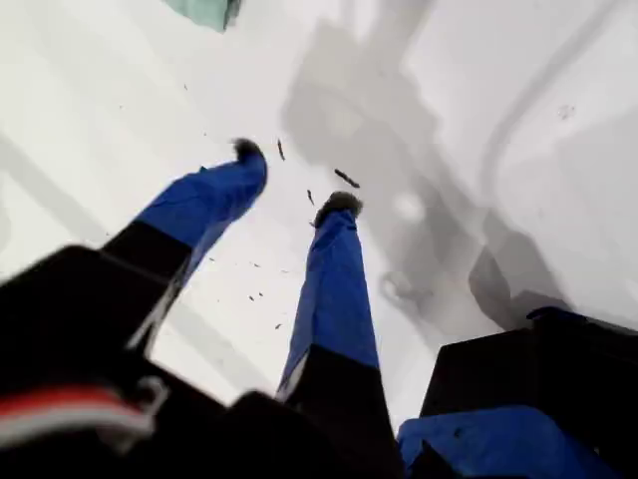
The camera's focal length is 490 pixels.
Input: Could you estimate how far the surface at (30,55) is from the camera?
Output: approx. 30.7cm
Input: Is the camera more than 50cm away from the surface at (436,339)? Return a boolean.
Output: false
Input: Does the surface at (64,92) or the surface at (313,131) sit farther from the camera?
Output: the surface at (64,92)
Input: Is the surface at (373,195) located more distant from the camera compared to the surface at (450,21)? Return a boolean.
Output: true
Input: How distant is the surface at (450,21) from the surface at (30,55)?
Output: approx. 25.5cm
Input: Can you tell how far the surface at (20,73) is from the camera?
Output: approx. 31.6cm
